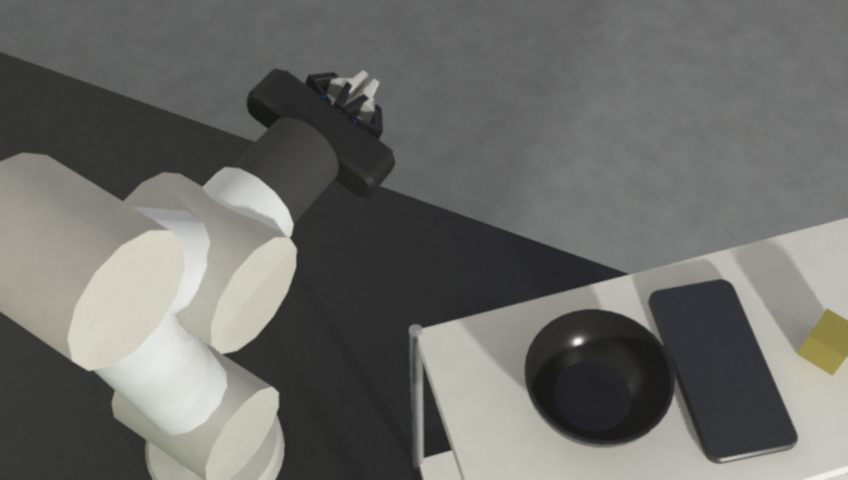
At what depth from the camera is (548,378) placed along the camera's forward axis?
0.765 metres

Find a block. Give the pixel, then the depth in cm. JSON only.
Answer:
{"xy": [827, 343], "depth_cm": 75.7}

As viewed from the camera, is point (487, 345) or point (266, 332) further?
point (266, 332)

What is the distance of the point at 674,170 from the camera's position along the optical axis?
241.7cm

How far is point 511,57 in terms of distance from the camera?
2.622 m

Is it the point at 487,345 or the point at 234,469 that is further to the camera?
the point at 234,469

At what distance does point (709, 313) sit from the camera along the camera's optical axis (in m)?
0.796

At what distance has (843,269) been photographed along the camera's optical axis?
828 millimetres

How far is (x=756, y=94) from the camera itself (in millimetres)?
2550

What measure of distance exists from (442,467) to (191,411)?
282 millimetres

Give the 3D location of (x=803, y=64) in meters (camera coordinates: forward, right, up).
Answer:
(2.606, 0.975, 0.451)

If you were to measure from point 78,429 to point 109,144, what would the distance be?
38.3cm

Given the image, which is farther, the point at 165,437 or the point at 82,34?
the point at 82,34

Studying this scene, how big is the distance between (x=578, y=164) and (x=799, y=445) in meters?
1.719

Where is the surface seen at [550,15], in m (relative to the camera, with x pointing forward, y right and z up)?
(2.706, 0.337, 0.599)

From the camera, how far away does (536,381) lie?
0.753m

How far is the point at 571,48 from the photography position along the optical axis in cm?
263.9

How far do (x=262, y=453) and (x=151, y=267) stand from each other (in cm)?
40.2
